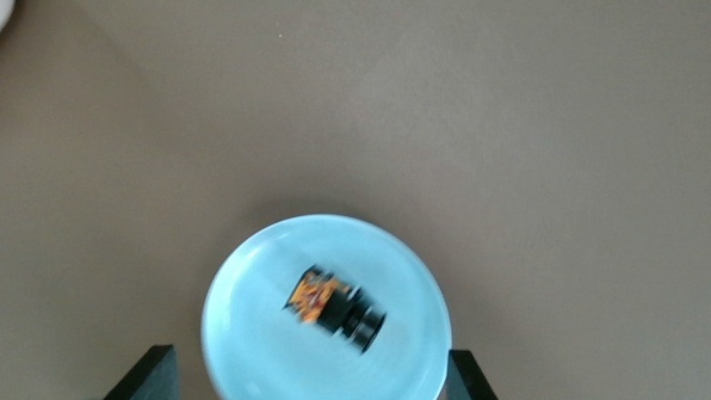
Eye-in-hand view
(1) How far is the blue plate seen at column 321, row 399 beyond where the jaws currently end, along the gripper axis? Answer in a sentence.
Solution: For the fingertips to be even with the blue plate seen at column 321, row 399, the arm must advance 178 mm.
